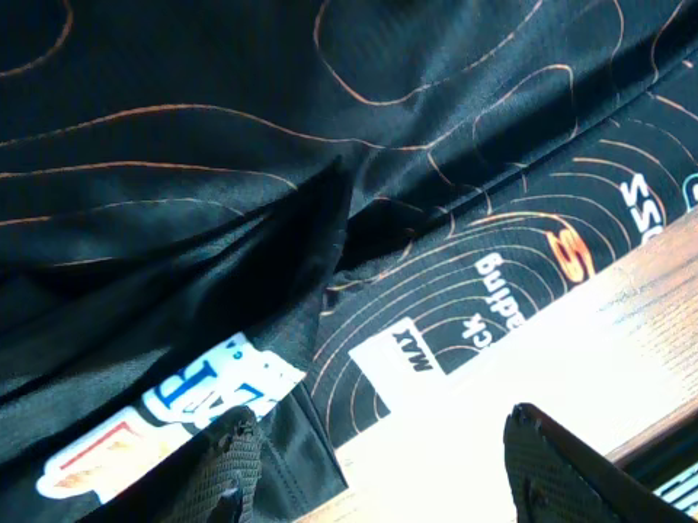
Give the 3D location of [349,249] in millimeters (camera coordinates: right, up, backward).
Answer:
(1, 4, -153)

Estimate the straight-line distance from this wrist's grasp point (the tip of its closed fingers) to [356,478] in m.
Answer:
0.13

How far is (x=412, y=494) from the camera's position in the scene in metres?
0.23

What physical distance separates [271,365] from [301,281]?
0.093 feet

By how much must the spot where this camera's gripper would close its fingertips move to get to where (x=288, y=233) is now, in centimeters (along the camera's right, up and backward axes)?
(-2.3, 4.2, -4.6)

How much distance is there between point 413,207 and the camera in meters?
0.15

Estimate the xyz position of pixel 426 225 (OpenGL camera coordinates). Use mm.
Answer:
(26, 12, -155)

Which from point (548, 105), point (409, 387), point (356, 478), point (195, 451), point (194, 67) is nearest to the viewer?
point (195, 451)

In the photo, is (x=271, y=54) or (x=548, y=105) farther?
(x=548, y=105)

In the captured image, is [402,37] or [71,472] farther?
[71,472]

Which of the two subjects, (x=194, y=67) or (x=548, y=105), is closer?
(x=194, y=67)

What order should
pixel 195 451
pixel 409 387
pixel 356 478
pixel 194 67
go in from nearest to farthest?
pixel 195 451, pixel 194 67, pixel 409 387, pixel 356 478

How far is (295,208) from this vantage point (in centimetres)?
13.8

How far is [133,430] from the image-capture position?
0.492ft

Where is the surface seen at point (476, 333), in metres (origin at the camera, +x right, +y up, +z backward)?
(0.050, -0.028, -0.182)

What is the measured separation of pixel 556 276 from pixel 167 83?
0.469ft

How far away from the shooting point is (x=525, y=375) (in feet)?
0.67

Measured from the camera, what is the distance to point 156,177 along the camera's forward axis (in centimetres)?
12.6

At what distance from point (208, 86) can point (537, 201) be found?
0.359 ft

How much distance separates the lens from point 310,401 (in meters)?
0.17

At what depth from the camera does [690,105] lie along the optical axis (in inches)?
6.00

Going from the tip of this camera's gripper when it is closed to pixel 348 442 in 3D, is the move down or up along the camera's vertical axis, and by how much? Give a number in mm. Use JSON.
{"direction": "down", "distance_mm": 41}

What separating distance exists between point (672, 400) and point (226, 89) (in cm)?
26.9

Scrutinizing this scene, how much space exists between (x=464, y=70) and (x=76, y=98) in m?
0.10

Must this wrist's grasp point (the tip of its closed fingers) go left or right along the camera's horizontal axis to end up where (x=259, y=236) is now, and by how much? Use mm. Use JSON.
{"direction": "left", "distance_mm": 32}

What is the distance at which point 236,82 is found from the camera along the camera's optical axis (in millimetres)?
119

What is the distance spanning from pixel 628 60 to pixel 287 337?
0.452 ft
